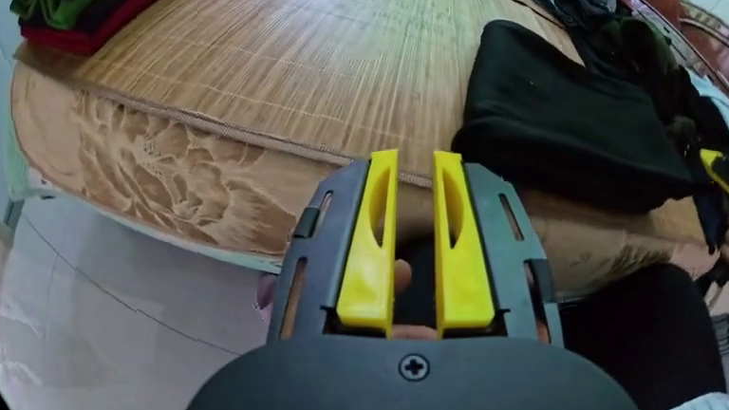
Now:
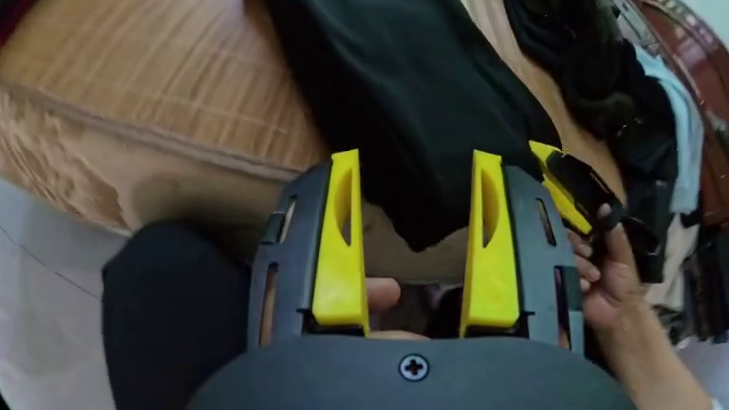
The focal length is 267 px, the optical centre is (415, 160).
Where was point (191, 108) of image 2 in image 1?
[396, 140]
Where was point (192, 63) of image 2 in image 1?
[379, 98]
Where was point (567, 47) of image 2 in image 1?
[633, 80]
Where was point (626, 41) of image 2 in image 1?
[680, 67]
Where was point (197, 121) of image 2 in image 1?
[407, 151]
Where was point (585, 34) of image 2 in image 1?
[647, 66]
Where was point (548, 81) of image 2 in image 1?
hidden
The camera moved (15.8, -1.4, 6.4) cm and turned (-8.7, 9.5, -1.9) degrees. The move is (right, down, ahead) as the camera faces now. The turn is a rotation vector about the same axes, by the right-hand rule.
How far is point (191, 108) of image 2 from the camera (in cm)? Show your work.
Match in image 1: (396, 140)
Lens distortion: too large to triangulate
Estimated depth ≈ 20.7 cm
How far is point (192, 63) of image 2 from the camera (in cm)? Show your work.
Match in image 1: (379, 98)
Lens distortion: too large to triangulate
Estimated depth ≈ 22.2 cm
